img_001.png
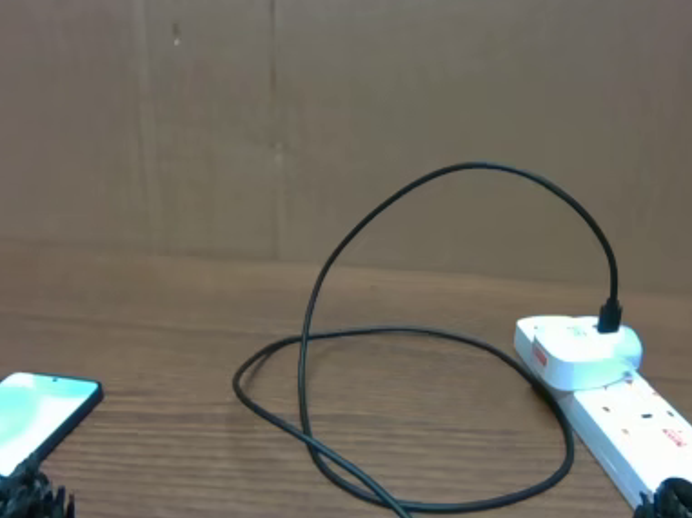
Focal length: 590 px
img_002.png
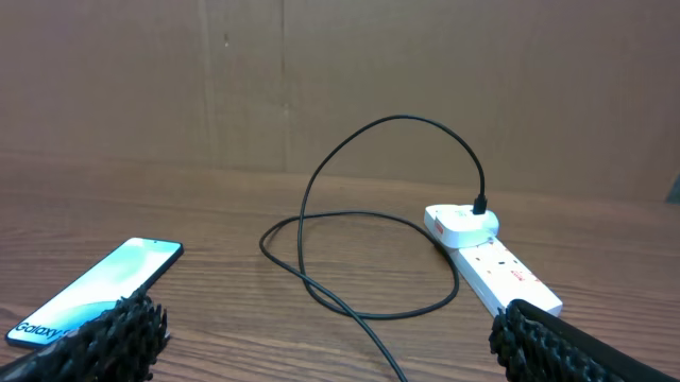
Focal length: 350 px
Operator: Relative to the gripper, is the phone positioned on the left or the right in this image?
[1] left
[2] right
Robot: [1] left
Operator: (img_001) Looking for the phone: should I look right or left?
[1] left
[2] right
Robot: [1] left
